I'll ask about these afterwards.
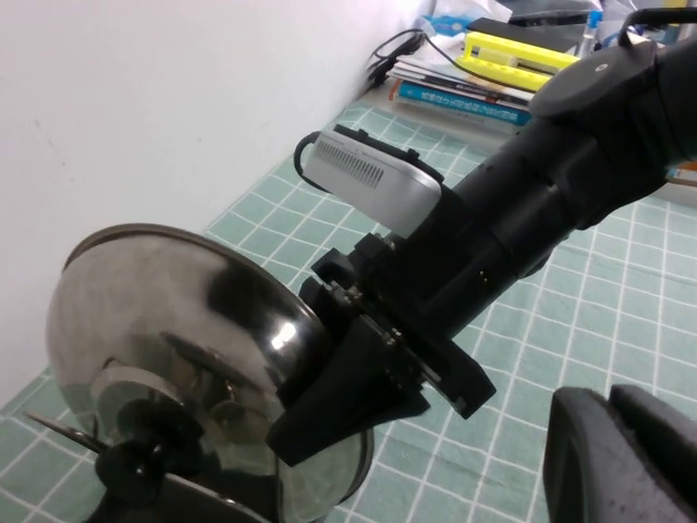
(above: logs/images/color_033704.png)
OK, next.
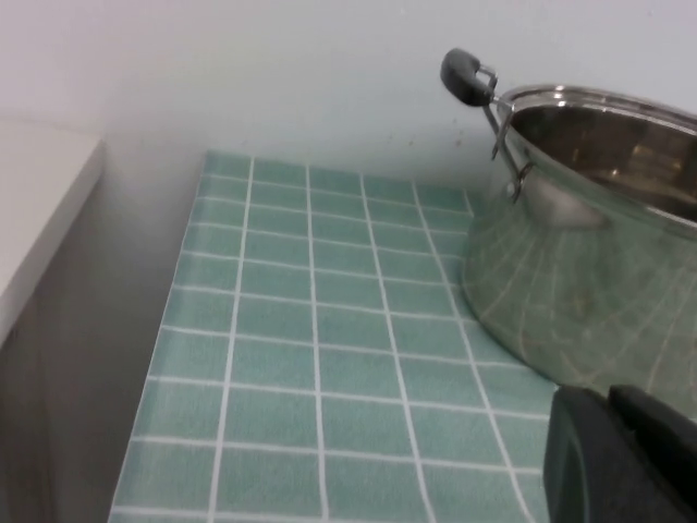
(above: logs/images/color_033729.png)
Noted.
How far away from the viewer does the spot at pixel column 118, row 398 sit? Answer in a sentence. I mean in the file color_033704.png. The depth is 36.7 cm.
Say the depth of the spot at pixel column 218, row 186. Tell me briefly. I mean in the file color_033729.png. 53.3 cm, roughly.
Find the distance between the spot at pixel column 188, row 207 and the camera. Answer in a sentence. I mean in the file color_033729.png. It's 60.0 cm away.
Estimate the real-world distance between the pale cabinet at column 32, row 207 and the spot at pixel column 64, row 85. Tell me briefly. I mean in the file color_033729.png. Approximately 13.0 cm.
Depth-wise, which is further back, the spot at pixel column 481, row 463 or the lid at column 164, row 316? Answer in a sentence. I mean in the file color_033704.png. I think the spot at pixel column 481, row 463.
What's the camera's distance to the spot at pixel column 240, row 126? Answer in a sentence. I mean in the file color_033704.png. I'd estimate 74.9 cm.
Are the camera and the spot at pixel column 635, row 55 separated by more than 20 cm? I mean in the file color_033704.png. Yes
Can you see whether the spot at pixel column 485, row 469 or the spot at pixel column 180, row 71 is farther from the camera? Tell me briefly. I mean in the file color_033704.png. The spot at pixel column 180, row 71, by depth.
